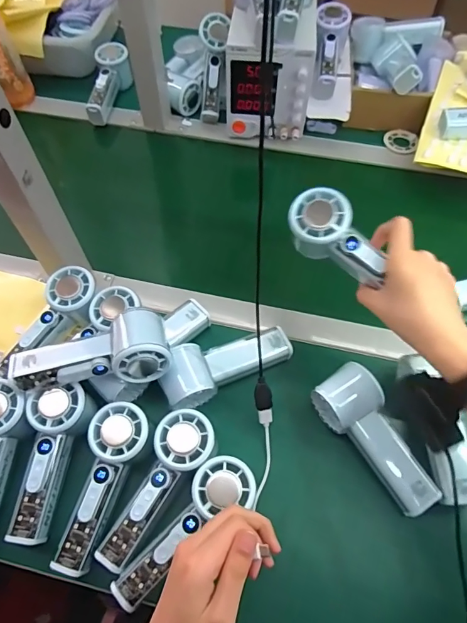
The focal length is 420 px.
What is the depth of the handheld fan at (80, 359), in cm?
41.7
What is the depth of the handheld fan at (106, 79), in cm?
73.2
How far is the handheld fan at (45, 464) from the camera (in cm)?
41.3
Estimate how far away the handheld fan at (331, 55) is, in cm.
66.8
